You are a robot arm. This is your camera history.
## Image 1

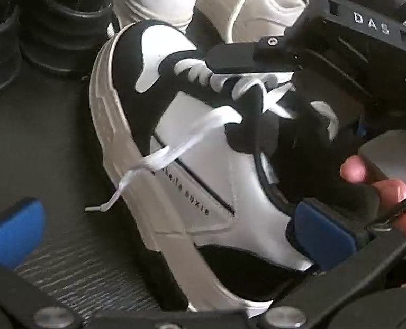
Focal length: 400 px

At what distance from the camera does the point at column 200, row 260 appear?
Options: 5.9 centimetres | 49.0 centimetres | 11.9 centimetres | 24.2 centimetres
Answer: 24.2 centimetres
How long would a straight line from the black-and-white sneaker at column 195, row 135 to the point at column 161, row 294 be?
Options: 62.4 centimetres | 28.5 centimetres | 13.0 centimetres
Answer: 13.0 centimetres
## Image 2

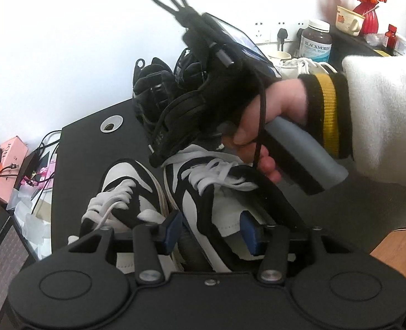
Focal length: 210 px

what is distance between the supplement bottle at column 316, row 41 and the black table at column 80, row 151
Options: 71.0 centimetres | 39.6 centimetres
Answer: 71.0 centimetres
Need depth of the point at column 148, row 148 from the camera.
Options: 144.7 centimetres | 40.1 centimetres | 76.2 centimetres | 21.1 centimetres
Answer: 40.1 centimetres
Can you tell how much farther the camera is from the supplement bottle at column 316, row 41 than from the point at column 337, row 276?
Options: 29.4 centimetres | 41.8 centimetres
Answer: 41.8 centimetres
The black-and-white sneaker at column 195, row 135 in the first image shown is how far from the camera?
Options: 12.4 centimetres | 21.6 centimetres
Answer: 21.6 centimetres
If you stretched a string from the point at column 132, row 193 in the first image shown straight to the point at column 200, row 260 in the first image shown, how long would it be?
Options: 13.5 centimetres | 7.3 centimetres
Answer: 7.3 centimetres
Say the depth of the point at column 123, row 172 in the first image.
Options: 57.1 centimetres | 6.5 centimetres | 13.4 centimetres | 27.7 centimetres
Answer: 27.7 centimetres
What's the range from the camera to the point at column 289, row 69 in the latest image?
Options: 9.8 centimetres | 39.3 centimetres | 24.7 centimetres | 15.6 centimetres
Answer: 39.3 centimetres
